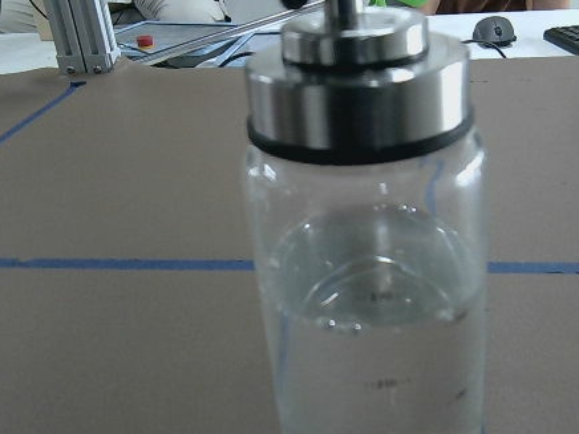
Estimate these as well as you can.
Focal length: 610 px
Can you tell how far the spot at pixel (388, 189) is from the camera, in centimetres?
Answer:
12.5 centimetres
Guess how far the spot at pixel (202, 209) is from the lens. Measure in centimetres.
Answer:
42.9 centimetres
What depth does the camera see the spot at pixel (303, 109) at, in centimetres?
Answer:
12.1 centimetres
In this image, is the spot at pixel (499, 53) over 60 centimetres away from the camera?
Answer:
yes
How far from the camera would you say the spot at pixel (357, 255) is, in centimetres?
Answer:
13.0 centimetres
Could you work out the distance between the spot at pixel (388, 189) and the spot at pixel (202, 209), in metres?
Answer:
0.314 metres
